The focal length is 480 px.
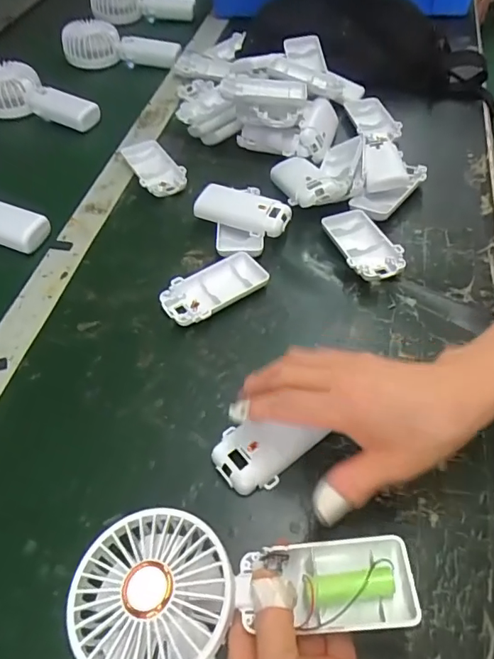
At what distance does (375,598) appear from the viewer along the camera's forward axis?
0.855ft

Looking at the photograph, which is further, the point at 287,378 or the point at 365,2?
the point at 365,2

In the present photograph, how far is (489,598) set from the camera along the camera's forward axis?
0.283 m

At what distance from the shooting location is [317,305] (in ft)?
1.411

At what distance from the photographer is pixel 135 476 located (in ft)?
1.113

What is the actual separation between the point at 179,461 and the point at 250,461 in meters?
0.054

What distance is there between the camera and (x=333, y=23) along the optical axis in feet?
2.155

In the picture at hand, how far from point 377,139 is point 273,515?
44.7 cm

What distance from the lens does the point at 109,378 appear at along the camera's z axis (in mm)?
389

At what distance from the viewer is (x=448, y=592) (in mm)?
288

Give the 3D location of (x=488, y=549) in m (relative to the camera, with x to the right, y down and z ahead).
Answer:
(0.151, 0.138, 0.301)

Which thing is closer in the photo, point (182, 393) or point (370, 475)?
point (370, 475)

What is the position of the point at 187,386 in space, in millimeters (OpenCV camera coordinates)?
(-47, 45, 380)

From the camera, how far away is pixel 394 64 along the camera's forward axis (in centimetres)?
73.4

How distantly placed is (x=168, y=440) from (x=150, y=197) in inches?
11.44

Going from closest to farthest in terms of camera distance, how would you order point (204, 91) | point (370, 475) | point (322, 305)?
point (370, 475) < point (322, 305) < point (204, 91)

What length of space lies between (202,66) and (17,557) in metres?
0.690

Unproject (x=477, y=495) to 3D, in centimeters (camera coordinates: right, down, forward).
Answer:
(15.3, 11.0, 32.0)

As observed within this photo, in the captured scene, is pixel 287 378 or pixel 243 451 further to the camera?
pixel 243 451

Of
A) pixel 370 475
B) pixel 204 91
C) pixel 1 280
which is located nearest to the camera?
pixel 370 475

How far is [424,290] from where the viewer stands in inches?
16.86

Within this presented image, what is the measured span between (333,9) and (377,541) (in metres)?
0.648

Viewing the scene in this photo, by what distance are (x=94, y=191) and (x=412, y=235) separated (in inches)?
13.65
